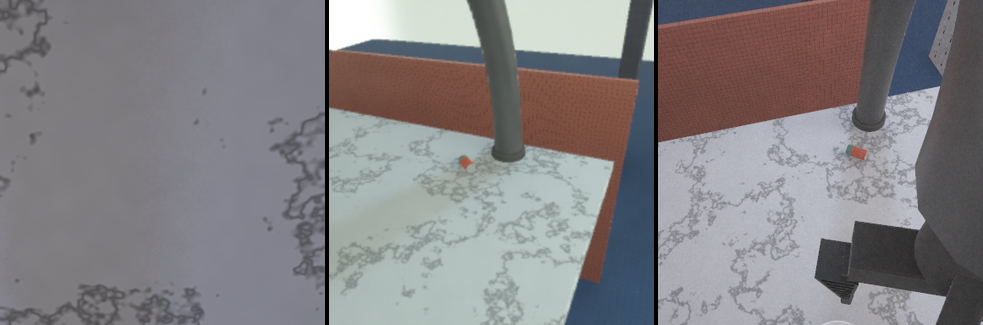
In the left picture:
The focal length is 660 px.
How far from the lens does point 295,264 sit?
51.6 cm

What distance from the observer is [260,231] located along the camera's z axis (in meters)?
0.499

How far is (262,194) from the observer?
48.4 centimetres

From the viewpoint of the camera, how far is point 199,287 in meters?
0.520

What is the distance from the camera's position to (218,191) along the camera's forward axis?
480 mm

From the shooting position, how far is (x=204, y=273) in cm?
51.4
